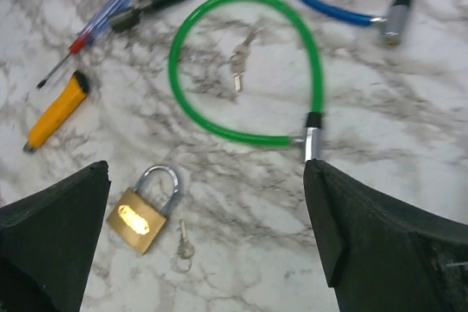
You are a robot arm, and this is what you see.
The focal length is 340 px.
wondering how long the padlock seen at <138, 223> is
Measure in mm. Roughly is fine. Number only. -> 101
